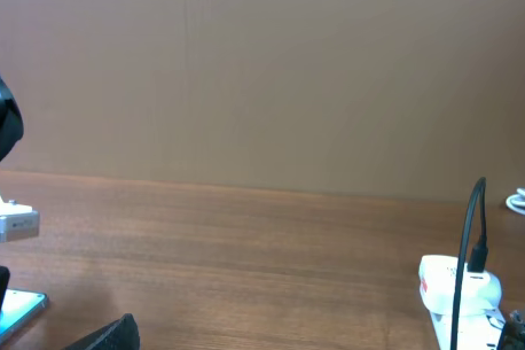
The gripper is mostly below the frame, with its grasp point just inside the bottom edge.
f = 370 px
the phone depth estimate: 14 inches
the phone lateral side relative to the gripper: left
